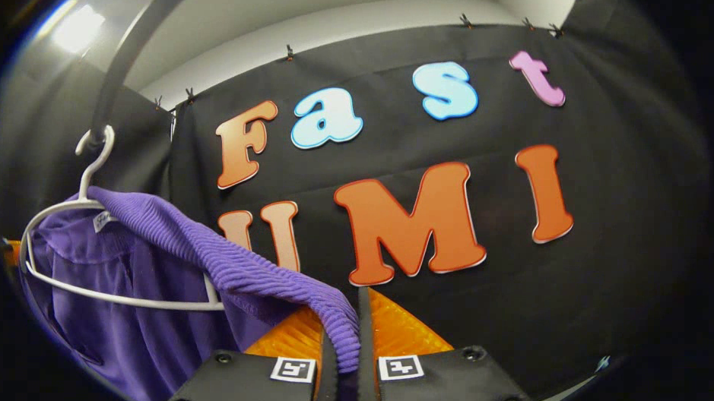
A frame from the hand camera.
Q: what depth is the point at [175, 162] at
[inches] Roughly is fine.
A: 32 in
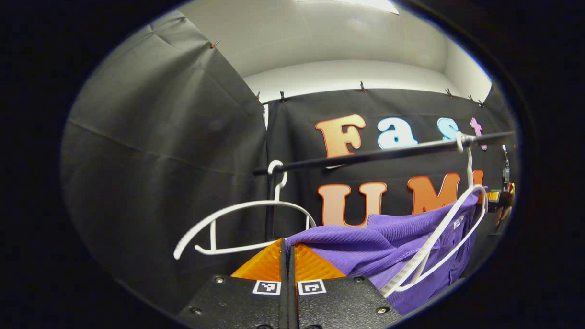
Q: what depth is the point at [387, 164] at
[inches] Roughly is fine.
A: 25 in
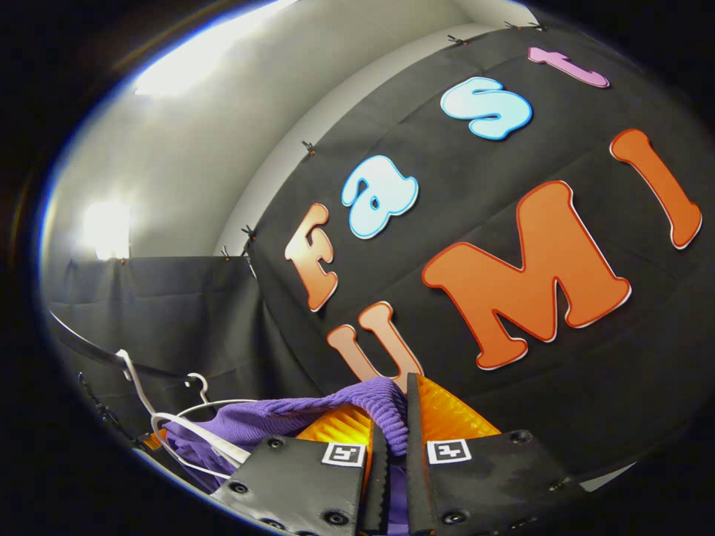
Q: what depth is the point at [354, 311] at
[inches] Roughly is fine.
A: 26 in
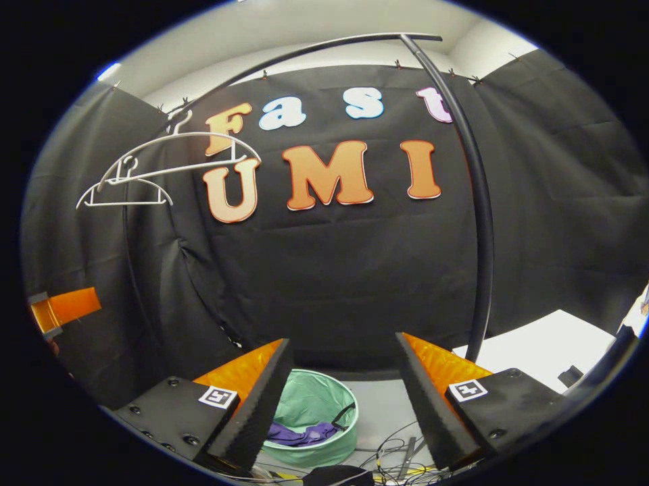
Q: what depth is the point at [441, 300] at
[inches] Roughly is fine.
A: 37 in
